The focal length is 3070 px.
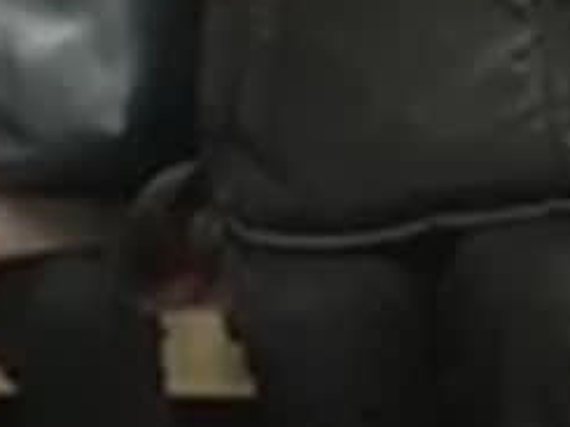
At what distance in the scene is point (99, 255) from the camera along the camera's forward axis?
238 cm

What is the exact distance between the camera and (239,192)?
90.6 inches

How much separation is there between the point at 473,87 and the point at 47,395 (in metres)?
0.41

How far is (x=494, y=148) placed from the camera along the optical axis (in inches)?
87.8

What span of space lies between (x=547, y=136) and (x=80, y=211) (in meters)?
0.40

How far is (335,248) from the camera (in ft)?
7.54

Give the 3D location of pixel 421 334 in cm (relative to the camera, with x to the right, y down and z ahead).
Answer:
(10, 9, 233)

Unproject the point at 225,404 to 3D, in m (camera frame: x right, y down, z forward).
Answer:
(-0.05, 0.16, 2.63)

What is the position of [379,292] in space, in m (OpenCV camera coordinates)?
(0.07, 0.06, 2.30)

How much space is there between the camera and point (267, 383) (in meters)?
2.31

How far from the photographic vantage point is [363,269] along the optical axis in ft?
7.54

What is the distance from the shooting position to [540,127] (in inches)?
87.8

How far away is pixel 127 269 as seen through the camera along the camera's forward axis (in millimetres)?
2377

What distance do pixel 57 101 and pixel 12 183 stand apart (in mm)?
90

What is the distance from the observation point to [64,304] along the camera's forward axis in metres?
2.34

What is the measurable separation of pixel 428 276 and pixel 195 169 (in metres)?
0.20

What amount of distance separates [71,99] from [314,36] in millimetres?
207

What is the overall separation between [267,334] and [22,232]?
0.22m
